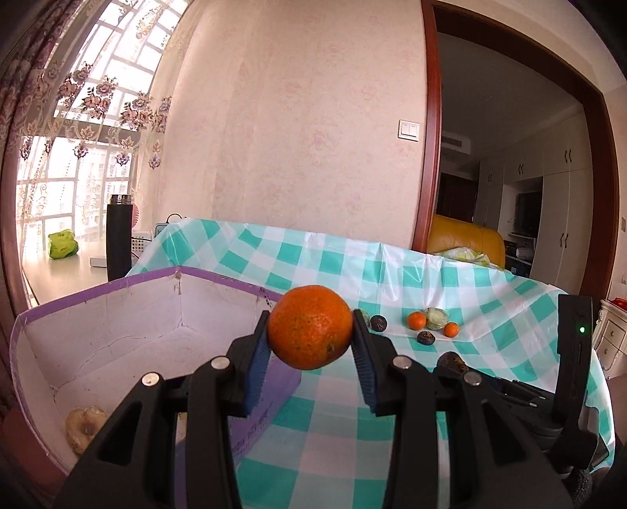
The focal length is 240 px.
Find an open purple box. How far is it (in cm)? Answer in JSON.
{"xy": [118, 333], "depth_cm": 26.1}
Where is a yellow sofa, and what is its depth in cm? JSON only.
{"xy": [466, 239], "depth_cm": 140.6}
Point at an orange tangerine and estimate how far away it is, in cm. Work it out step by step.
Location: (310, 327)
Opposite edges: (281, 360), (339, 295)
Span in the image = √((339 - 281)² + (360 - 295)²) = 87 px
True span ≈ 4.0 cm
Distance from the camera = focal length · true span / span in the image = 240 · 4.0 / 87 = 11.0 cm
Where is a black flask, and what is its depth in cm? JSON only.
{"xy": [118, 235], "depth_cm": 38.9}
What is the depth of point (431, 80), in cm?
78.3
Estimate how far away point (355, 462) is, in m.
0.18
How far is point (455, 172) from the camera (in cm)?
410.0
